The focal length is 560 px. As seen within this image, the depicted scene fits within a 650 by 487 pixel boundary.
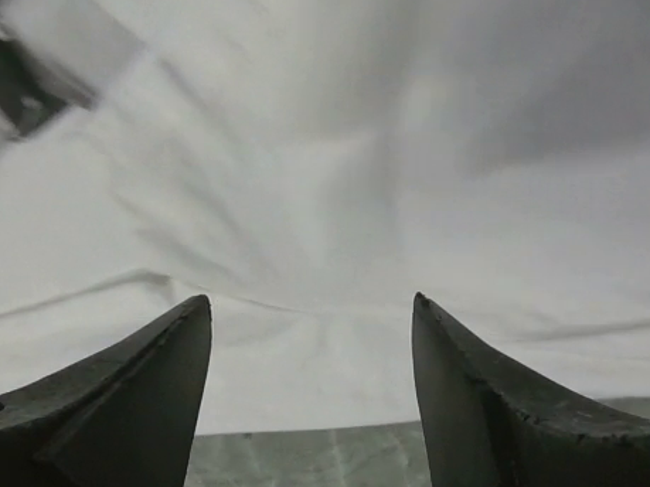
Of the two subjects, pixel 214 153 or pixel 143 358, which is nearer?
pixel 143 358

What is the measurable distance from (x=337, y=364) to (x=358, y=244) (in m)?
0.07

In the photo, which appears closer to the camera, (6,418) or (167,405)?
(6,418)

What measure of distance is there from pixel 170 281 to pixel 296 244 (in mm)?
64

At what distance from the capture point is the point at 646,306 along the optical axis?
0.20 m

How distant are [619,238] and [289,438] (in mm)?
195

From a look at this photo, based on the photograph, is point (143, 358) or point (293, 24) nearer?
point (143, 358)

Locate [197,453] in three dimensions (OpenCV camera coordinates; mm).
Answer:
(-75, 123, 326)

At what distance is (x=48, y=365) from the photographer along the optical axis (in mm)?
292

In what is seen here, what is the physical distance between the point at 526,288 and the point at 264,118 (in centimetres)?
11.2

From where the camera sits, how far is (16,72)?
191 millimetres

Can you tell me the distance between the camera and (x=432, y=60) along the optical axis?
160 millimetres

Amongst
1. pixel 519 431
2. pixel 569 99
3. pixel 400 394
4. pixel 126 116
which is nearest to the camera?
pixel 519 431

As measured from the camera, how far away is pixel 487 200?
0.18 m

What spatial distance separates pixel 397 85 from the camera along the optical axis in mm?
167

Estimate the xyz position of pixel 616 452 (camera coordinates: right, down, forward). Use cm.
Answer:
(2.3, 1.6, 4.3)

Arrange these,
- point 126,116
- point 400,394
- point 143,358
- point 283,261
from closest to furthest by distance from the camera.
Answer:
point 143,358 < point 126,116 < point 283,261 < point 400,394

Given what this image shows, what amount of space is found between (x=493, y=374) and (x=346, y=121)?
10.7cm

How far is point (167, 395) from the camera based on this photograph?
11.0 centimetres

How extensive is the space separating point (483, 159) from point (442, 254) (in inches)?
1.61

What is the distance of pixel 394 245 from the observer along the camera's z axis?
20.4 cm

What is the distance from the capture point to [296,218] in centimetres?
20.5

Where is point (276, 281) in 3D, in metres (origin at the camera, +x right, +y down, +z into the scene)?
(-0.020, 0.015, 0.226)
